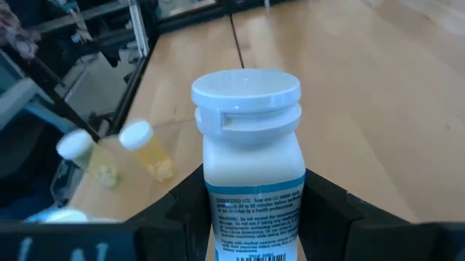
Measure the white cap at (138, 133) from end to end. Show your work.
Real size ≈ 2.6 cm
Endpoints: (121, 143), (151, 126)
Size in the image = √((151 - 121)² + (143 - 126)²) = 34 px
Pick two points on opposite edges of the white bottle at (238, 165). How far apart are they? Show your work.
Real size ≈ 3.4 cm
Endpoints: (203, 168), (303, 162)
Size in the image = √((303 - 203)² + (168 - 162)²) = 100 px
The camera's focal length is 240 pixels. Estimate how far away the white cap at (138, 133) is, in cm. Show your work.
Distance = focal length × real size / size in the image = 240 × 2.6 / 34 = 18.4 cm
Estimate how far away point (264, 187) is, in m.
0.074
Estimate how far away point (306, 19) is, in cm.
48.2
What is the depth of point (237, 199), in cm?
7.6
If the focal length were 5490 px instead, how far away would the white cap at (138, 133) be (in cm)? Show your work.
Distance = focal length × real size / size in the image = 5490 × 2.6 / 34 = 419.8 cm
